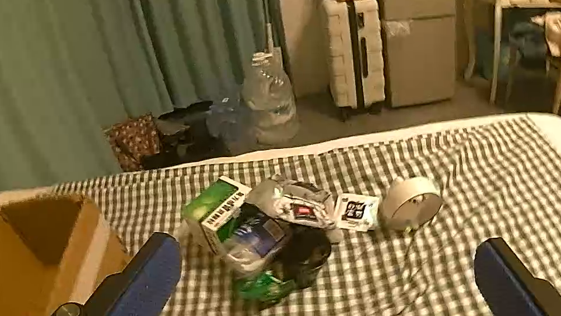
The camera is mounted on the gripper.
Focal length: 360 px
1. To place the cardboard box at [45, 252] at the white tape roll, which direction across the image would it travel, left or right?
right
2. The white tape roll is the destination. Which way should the small carton at [211, 215] be pushed: left or right?
right
3. Looking at this image, is the white tape roll too wide for a gripper whose fingers open to 5 centimetres? (yes/no)
yes
